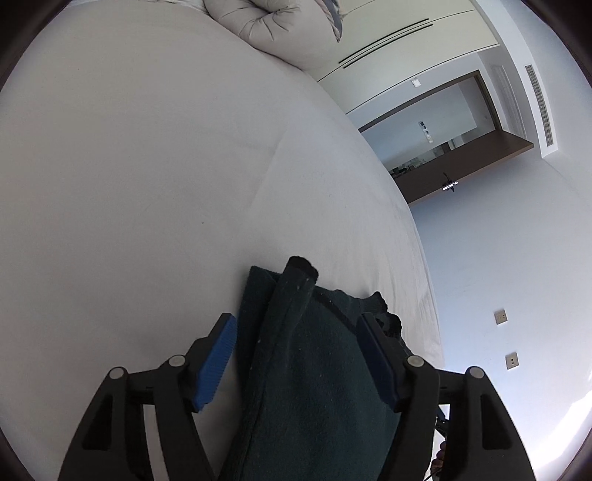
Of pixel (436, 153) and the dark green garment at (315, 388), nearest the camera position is the dark green garment at (315, 388).
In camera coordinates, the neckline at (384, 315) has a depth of 306 millimeters.
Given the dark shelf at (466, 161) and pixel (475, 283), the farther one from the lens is the dark shelf at (466, 161).
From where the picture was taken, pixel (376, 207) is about 527 millimeters away.
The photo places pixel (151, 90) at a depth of 138 millimeters.
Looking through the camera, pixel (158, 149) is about 133 millimeters away.
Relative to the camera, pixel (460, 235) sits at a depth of 1417 millimeters.
